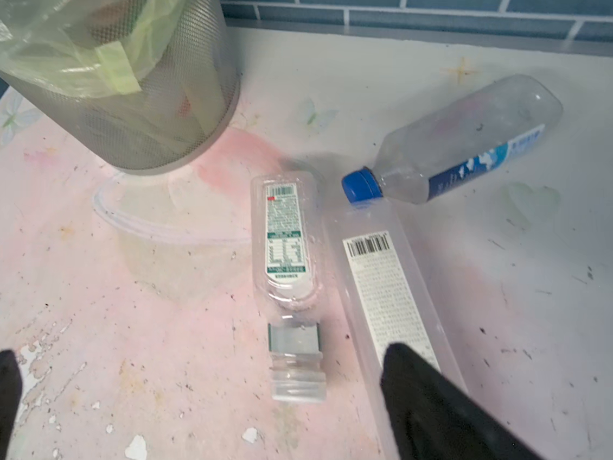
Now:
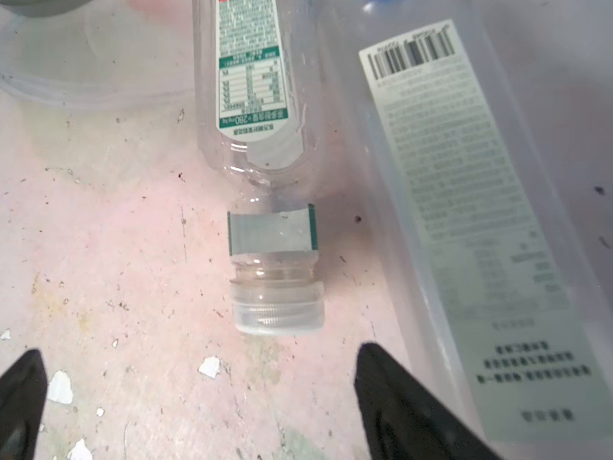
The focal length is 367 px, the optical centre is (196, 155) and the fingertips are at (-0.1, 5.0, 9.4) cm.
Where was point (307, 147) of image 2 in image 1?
[316, 289]
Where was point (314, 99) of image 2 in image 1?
[320, 261]
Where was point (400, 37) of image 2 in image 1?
[363, 236]
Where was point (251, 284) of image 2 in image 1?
[283, 369]
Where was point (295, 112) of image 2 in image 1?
[309, 268]
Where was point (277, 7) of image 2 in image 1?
[299, 209]
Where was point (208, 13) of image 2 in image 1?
[260, 205]
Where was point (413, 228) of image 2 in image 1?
[372, 344]
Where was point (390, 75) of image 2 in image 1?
[358, 255]
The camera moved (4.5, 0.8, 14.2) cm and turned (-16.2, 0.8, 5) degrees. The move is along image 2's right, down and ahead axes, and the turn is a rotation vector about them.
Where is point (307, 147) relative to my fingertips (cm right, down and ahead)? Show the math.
Match in image 1: (316, 289)
Lens distortion: small, but non-square pixels can throw off triangulation
Estimated depth ≈ 15.1 cm
Right of the camera = (x − centre x) × depth ÷ focal length = (307 − 196) × 15.1 ÷ 367 = 4.6 cm
Down from the camera = (y − centre y) × depth ÷ focal length = (147 − 155) × 15.1 ÷ 367 = -0.3 cm
From the fingertips = (right, down, depth) − fingertips = (4.6, -0.3, 15.1) − (-0.1, 5.0, 9.4) = (4.7, -5.3, 5.7) cm
Between the fingers? no
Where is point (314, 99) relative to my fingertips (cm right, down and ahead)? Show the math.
Match in image 1: (320, 261)
Lens distortion: small, but non-square pixels can throw off triangulation
Estimated depth ≈ 15.3 cm
Right of the camera = (x − centre x) × depth ÷ focal length = (314 − 196) × 15.3 ÷ 367 = 4.9 cm
Down from the camera = (y − centre y) × depth ÷ focal length = (99 − 155) × 15.3 ÷ 367 = -2.3 cm
From the fingertips = (right, down, depth) − fingertips = (4.9, -2.3, 15.3) − (-0.1, 5.0, 9.4) = (5.0, -7.3, 5.9) cm
Between the fingers? no
